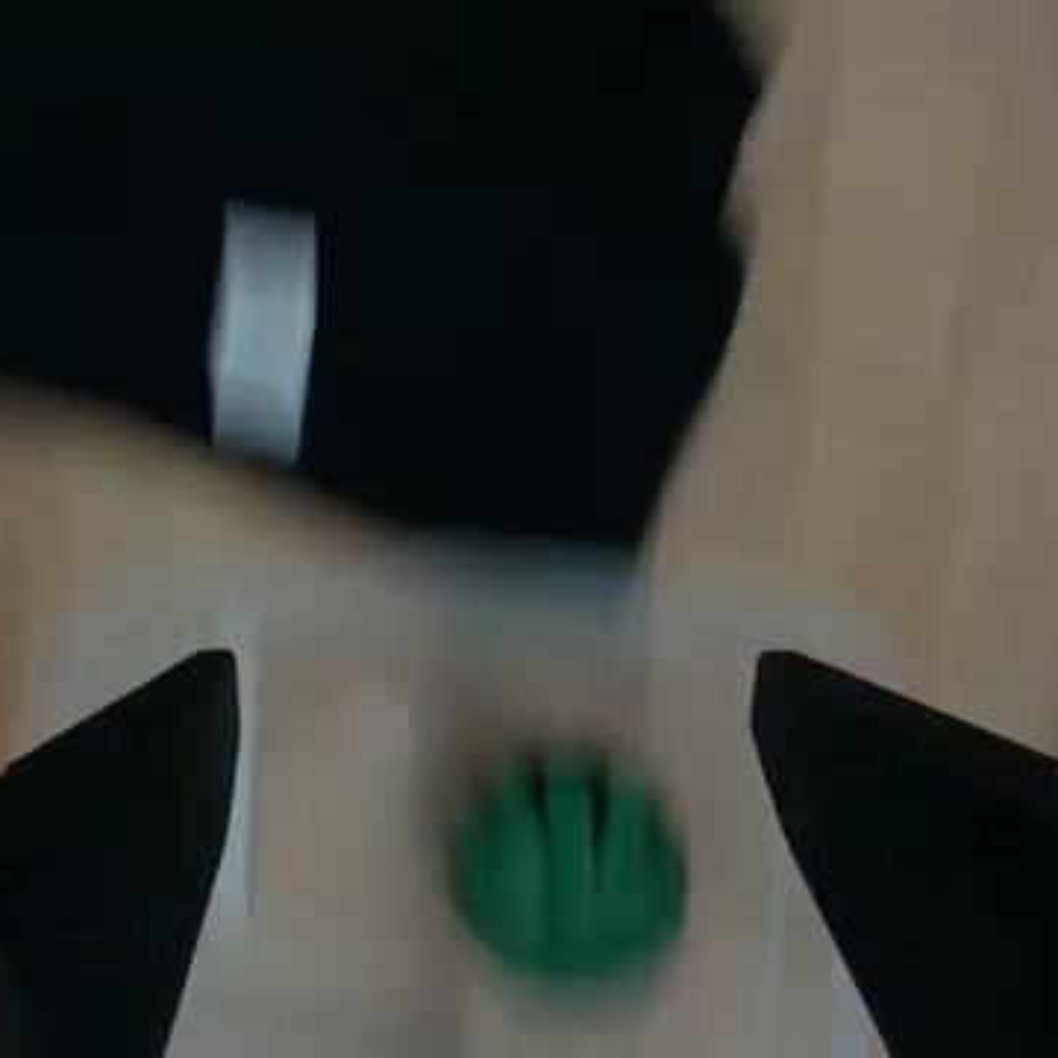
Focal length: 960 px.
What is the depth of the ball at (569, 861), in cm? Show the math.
Actual span ≈ 5.9 cm
Endpoints: (451, 861), (686, 861)
Span in pixels = 686 − 451 = 235 px
Distance from the camera = focal length × actual span ÷ span in pixels = 960 × 5.9 ÷ 235 = 24.1 cm
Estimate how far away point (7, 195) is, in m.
0.251
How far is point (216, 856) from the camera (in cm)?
9.8
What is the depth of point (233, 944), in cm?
26.6
